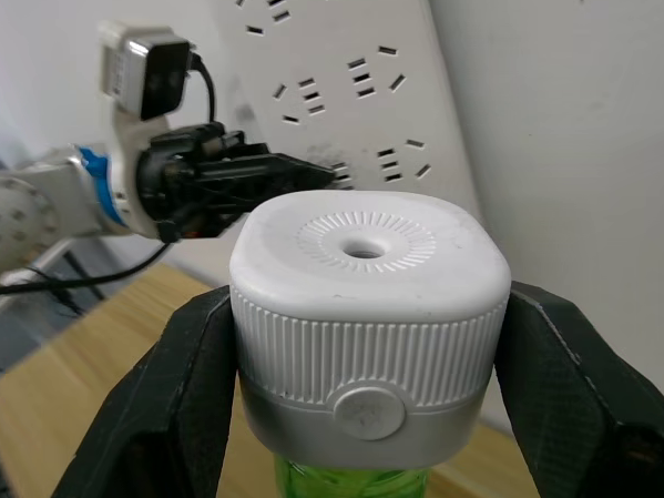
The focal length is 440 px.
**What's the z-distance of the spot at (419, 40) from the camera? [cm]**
about 17.5 cm

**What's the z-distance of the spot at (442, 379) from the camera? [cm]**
about 7.6 cm

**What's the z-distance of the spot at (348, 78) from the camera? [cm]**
about 19.4 cm

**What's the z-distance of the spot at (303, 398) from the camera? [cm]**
about 7.7 cm

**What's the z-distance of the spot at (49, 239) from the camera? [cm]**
about 26.2 cm

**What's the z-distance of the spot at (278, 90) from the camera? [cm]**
about 21.2 cm

